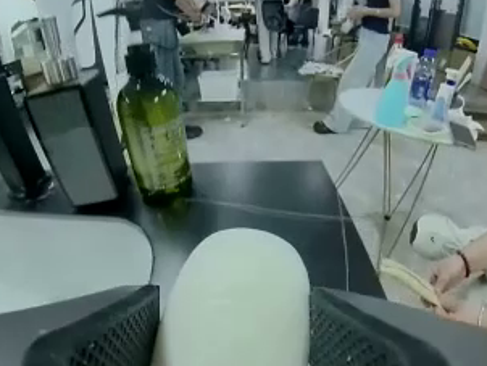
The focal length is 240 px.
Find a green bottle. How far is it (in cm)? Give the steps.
Position in the image: (150, 133)
Edge pixels: (121, 130), (181, 117)
Size in the image = sqrt((181 - 121)^2 + (130 - 117)^2) = 61 px
Actual size ≈ 5.7 cm
Depth = focal length * actual size / size in the image = 240 * 5.7 / 61 = 22.4 cm
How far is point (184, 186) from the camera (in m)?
0.263
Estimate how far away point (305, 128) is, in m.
2.122
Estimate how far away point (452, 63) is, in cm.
309.5
